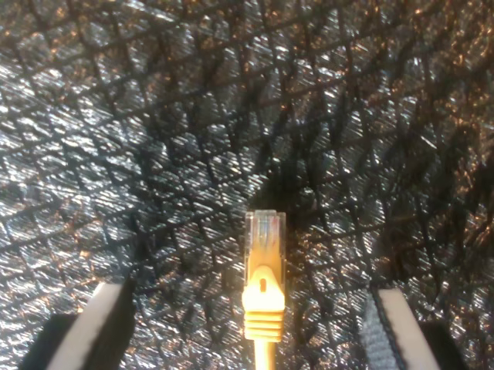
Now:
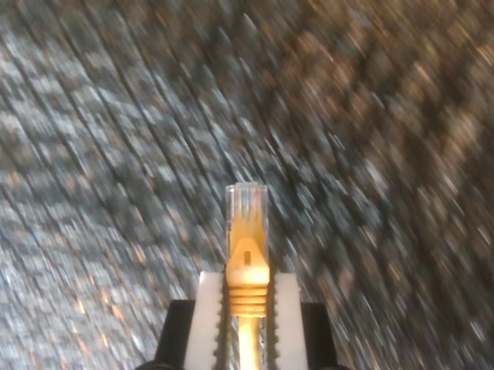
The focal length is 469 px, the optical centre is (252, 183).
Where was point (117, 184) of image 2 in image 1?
[183, 276]
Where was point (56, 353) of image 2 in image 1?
out of view
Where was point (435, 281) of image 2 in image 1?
out of view
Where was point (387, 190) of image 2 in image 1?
[490, 321]
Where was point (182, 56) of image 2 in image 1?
[277, 152]
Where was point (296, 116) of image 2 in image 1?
[398, 229]
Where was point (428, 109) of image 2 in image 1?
out of view
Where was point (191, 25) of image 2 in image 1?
[294, 121]
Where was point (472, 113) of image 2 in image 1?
out of view
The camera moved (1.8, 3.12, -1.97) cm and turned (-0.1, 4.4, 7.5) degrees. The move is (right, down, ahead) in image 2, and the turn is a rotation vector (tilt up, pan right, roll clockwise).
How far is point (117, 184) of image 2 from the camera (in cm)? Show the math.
Match in image 1: (183, 276)
Lens distortion: small
With the camera's turn undone = (183, 276) rotated by (0.1, -4.4, -7.5) degrees = (159, 287)
Shift in y = 287 − 184 = 103 px
Pixels from centre = 287 − 183 = 104 px
Depth = (focal length × move down − pixels from centre × move ahead) ÷ shift = (469 × 3.12 − 104 × (-1.97)) ÷ 103 = (1463.28 − (-204.88)) ÷ 103 = 1668.16 ÷ 103 = 16.2 cm
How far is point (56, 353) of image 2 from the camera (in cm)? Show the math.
Match in image 1: out of view, so can't triangulate
Depth by eye ≈ 17.9 cm
